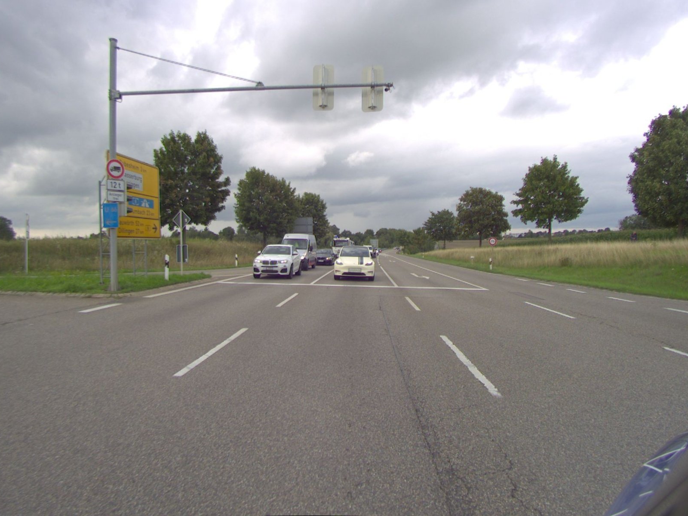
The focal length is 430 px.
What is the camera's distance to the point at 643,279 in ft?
69.0

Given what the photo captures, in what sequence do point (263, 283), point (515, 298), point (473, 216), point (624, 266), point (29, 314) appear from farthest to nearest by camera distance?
point (473, 216)
point (624, 266)
point (263, 283)
point (515, 298)
point (29, 314)

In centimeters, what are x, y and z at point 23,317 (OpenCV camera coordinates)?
(-638, 114, 807)

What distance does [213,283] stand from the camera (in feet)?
54.3

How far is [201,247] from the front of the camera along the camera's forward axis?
1596 inches

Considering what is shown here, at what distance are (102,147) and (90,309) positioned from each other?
225 inches

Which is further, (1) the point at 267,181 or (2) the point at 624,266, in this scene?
(1) the point at 267,181

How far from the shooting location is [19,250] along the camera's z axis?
2621 cm

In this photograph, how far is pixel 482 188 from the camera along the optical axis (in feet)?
220

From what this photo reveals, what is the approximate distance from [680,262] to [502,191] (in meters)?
48.0

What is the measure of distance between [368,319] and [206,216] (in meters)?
30.3

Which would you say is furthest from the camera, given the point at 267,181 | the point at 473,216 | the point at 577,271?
the point at 473,216

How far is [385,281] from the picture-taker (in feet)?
63.7

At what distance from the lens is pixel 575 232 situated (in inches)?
2579

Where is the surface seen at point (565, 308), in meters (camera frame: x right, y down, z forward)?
(5.74, 1.26, 11.58)

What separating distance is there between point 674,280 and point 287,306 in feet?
59.9

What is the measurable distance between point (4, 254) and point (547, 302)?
97.7 feet

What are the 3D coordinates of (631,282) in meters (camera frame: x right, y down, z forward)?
(13.63, 1.12, 21.41)

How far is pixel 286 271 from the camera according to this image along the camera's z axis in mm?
19809

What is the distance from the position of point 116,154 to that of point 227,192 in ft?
78.3

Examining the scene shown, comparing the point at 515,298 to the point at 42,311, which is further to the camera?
the point at 515,298

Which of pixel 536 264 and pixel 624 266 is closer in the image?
pixel 624 266

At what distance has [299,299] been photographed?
38.7 feet
